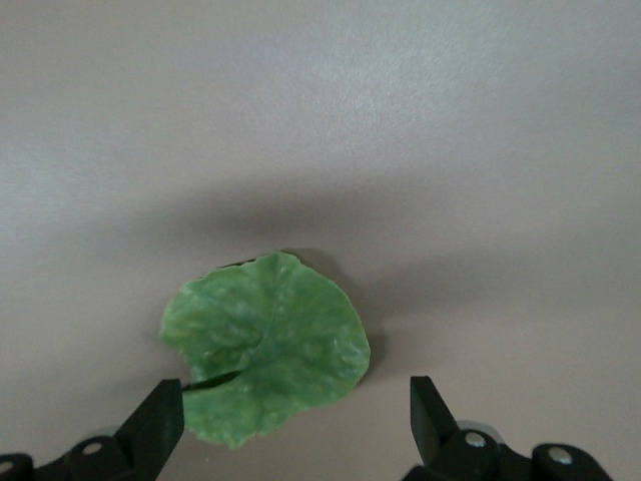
Operator: Let me know the depth of the flat crinkled lettuce leaf at (263, 346). [m] No need to be exact. Format: JSON
Robot: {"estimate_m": 0.23}
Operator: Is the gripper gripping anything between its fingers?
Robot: No, its fingers are open and nothing is gripped between them, though the left finger is close to the green leafy item.
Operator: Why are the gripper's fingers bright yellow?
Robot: They aren't yellow; they're black.
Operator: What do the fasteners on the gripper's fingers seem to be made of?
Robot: Shiny metal
Operator: What's the depth to the spot at (563, 150), in m? No need to be exact. Format: JSON
Robot: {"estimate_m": 0.20}
Operator: Figure out the depth difference between the spot at (186, 427) and the closer spot at (173, 68)
[m] No need to be exact. Format: JSON
Robot: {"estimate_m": 0.04}
Operator: Tell which is farther away: the spot at (580, 404) or the spot at (138, 24). Format: JSON
Robot: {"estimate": "spot at (580, 404)"}
